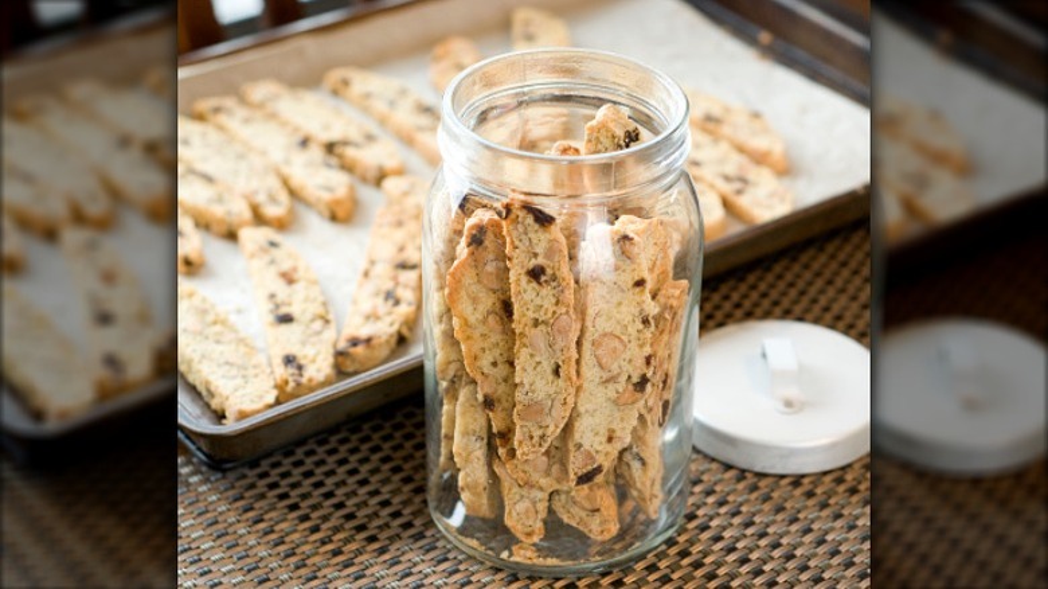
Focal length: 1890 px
The glass mason jar — real length? I need it in metres. Tell me briefly.
0.185m.
Please work out how wide the lid with white tab seen at (781, 397) is. I need it in metres. Tell me briefly.
I'd estimate 0.071m.
will need to grip the glass mason jar, how wide is it
I need it in metres. Tell me briefly.
0.096m
distance from the lid with white tab seen at (781, 397) to the glass mason jar seen at (560, 312)? I need it in metres. Tell me briefly.
Estimated: 0.154m.
how far away is the lid with white tab seen at (781, 397) from the camera in this shot
I need it in metres. Tell me briefly.
Roughly 0.762m from the viewpoint.
